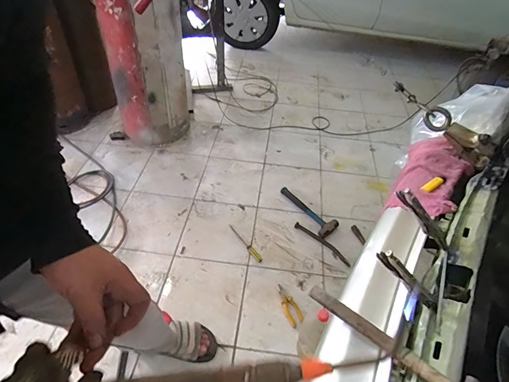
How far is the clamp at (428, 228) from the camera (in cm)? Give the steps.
Edge pixels: (400, 190), (454, 257)
Real span parallel to the image plane ≈ 17.1 cm
Span in the image = √((454 − 400)² + (257 − 190)²) = 86 px
Focal length ≈ 340 px
Distance from the camera = focal length × real span ÷ span in the image = 340 × 17.1 ÷ 86 = 67.6 cm
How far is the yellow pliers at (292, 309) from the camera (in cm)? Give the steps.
Edge pixels: (277, 285), (298, 323)
Real span parallel to the image plane ≈ 15.8 cm
Span in the image = √((298 − 277)² + (323 − 285)²) = 43 px
Distance from the camera = focal length × real span ÷ span in the image = 340 × 15.8 ÷ 43 = 124.9 cm
